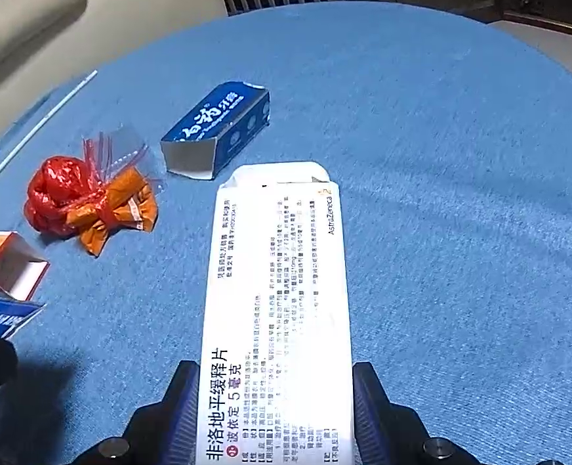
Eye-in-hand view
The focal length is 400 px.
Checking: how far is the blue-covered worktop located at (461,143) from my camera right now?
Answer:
about 280 millimetres
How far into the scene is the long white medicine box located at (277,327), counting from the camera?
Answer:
about 119 millimetres
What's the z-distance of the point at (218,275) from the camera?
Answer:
about 131 millimetres
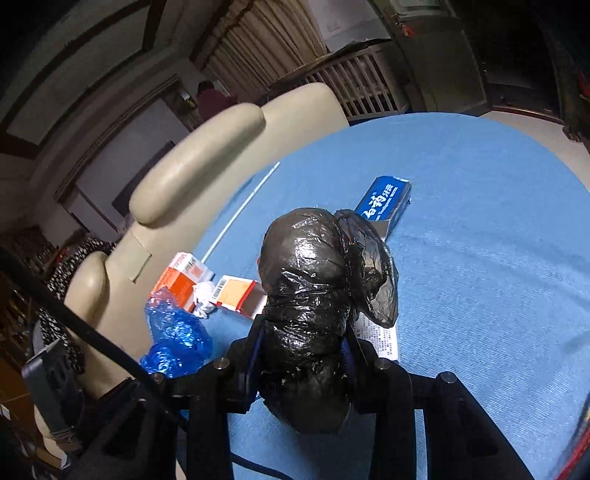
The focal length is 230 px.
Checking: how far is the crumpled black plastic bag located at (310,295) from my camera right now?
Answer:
about 94 millimetres
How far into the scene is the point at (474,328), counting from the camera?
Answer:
about 154 millimetres
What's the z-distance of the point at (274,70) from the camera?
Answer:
about 2515 millimetres
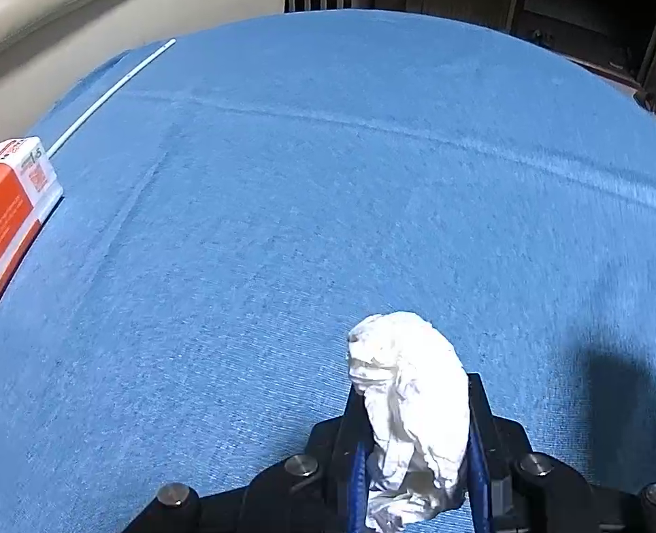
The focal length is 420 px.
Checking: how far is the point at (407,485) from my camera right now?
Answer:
about 88 millimetres
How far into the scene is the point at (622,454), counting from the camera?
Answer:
about 159 millimetres
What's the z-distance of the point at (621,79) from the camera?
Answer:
about 1962 millimetres
